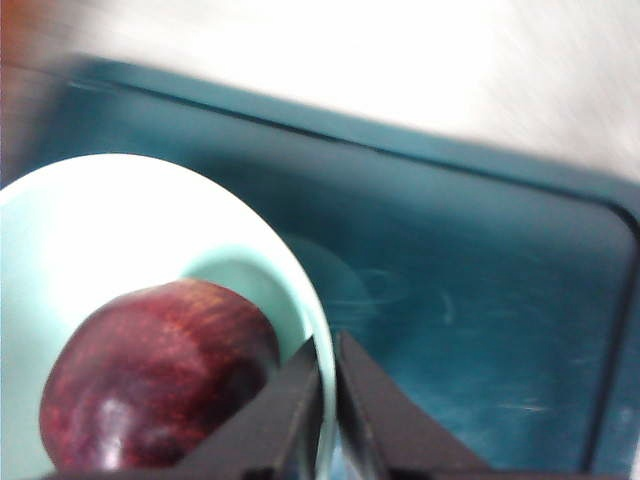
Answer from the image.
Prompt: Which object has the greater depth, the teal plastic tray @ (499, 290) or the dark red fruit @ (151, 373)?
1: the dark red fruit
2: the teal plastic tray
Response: 2

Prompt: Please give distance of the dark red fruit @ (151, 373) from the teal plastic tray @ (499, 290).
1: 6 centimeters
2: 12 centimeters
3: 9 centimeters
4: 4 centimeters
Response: 2

